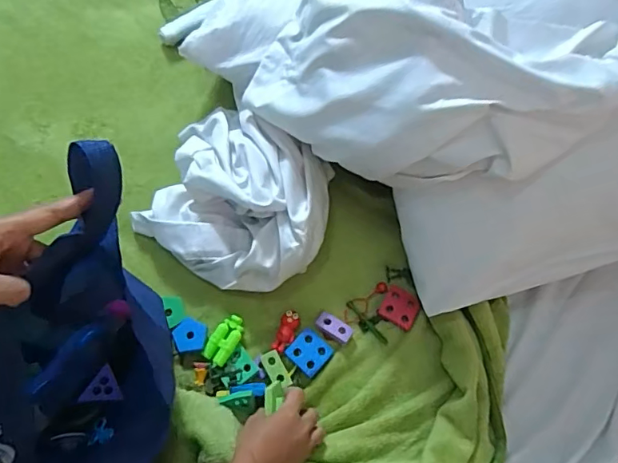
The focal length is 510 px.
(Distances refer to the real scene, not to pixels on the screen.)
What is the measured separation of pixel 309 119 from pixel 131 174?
31.3cm

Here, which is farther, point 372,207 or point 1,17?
point 1,17

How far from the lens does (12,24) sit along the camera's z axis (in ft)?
2.931

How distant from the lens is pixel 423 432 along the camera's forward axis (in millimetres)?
707

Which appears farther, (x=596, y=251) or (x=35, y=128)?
(x=35, y=128)

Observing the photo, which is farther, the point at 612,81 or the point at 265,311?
the point at 265,311

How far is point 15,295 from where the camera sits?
376mm

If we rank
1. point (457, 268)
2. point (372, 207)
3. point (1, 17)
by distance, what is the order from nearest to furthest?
point (457, 268) → point (372, 207) → point (1, 17)

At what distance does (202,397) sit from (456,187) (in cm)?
42.6

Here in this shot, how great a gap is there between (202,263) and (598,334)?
594mm

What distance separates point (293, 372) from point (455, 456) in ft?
0.759

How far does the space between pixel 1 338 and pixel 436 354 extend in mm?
585

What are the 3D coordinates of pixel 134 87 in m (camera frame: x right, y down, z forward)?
(-0.297, -0.246, 0.860)

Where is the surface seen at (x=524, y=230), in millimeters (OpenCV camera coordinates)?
(274, -2, 677)

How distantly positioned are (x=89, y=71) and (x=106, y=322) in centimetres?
45.7

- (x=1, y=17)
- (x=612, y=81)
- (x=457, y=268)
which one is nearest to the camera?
(x=612, y=81)

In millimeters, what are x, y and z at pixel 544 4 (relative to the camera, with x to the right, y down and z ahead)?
(280, -271, 632)

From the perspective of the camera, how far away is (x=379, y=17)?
0.595m

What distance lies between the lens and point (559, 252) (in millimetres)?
697

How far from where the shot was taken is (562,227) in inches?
27.02

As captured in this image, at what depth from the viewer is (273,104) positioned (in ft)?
2.340

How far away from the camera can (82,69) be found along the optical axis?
868mm

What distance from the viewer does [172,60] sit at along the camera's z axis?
0.882m
